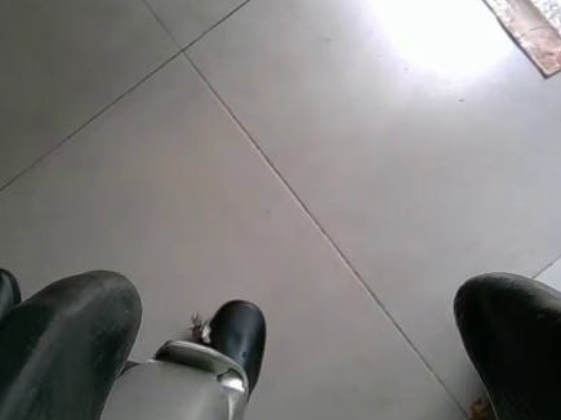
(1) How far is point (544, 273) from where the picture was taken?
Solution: Somewhere near 64.5 centimetres.
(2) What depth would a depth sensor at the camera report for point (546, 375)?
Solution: That's 7.4 centimetres.
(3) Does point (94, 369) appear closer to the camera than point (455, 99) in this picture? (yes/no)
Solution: Yes.
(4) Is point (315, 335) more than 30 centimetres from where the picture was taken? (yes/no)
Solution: Yes.
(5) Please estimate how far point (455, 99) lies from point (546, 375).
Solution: About 64.8 centimetres, straight-line.
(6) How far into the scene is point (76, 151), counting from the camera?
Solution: Estimated at 65.5 centimetres.
